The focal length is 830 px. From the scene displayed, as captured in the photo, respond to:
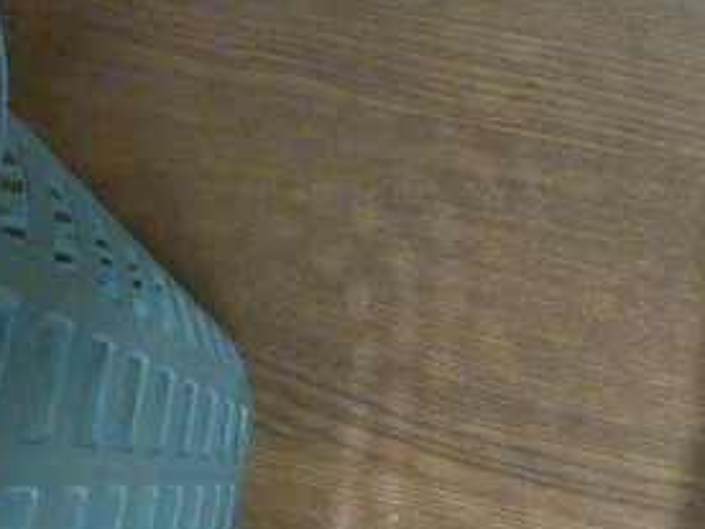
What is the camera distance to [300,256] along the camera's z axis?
0.412 m

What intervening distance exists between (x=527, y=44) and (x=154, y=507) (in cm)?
28.7

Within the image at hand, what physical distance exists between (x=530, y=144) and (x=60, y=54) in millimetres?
251

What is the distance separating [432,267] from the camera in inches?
15.60

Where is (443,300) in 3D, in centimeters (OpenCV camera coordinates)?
(4.4, 1.7, 39.1)

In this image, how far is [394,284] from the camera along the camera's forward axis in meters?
0.398

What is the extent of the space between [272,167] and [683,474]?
24.6 centimetres

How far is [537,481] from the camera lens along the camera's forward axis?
1.175 ft

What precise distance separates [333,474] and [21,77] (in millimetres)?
267

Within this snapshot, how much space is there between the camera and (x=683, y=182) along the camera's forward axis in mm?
381

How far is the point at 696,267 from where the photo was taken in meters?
0.368

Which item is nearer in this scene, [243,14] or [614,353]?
[614,353]

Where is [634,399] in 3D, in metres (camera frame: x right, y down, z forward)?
(0.128, 0.061, 0.358)

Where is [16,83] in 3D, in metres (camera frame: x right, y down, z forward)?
(-0.170, -0.093, 0.473)

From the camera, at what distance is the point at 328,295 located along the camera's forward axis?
40.4 centimetres

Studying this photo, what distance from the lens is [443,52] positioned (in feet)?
1.401

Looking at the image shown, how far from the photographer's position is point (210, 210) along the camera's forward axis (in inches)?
16.87

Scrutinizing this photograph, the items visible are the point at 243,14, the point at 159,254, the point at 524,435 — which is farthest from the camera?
the point at 243,14

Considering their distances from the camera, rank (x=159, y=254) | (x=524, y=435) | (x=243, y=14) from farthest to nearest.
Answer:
(x=243, y=14) → (x=159, y=254) → (x=524, y=435)

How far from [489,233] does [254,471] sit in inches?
6.10

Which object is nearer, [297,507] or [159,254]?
[297,507]

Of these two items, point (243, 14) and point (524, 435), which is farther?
point (243, 14)

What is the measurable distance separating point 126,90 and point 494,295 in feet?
0.719
